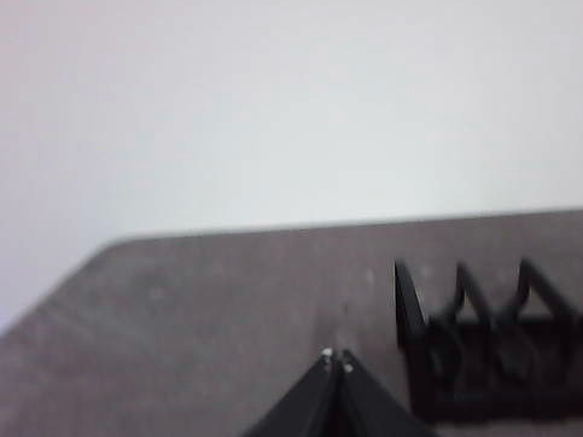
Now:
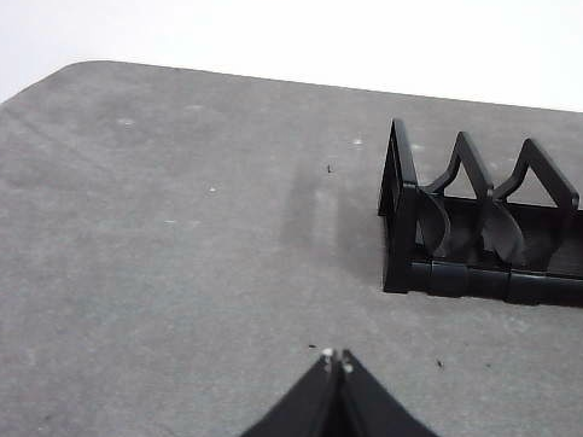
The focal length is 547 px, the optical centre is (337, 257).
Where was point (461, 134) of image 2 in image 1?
[460, 265]
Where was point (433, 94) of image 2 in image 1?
[435, 216]
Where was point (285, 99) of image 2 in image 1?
[298, 246]
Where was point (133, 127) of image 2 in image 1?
[163, 299]
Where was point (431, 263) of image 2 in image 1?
[452, 396]
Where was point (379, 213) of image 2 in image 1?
[398, 346]
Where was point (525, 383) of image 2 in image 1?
out of view
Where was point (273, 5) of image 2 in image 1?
[276, 167]
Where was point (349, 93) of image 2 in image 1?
[356, 229]
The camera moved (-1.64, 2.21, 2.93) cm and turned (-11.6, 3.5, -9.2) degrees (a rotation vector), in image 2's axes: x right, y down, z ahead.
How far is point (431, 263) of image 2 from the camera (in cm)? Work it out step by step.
Same point in image 1: (452, 396)
Lens distortion: small
Corrected for the turn = (452, 396) rotated by (11.6, -3.5, 9.2) degrees = (400, 295)
Shift in y = 295 − 263 = 32 px
Pixels from centre = 295 − 257 = 38 px
Depth = (focal length × move down − pixels from centre × move ahead) ÷ shift = (547 × 2.21 − 38 × 2.93) ÷ 32 = (1208.87 − 111.34) ÷ 32 = 1097.53 ÷ 32 = 34.3 cm
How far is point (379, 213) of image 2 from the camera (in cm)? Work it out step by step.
Same point in image 1: (398, 346)
Lens distortion: small
Corrected for the turn = (398, 346) rotated by (11.6, -3.5, 9.2) degrees = (358, 241)
Shift in y = 241 − 213 = 28 px
Pixels from centre = 241 − 257 = -16 px
Depth = (focal length × move down − pixels from centre × move ahead) ÷ shift = (547 × 2.21 − (-16) × 2.93) ÷ 28 = (1208.87 − (-46.88)) ÷ 28 = 1255.75 ÷ 28 = 44.8 cm
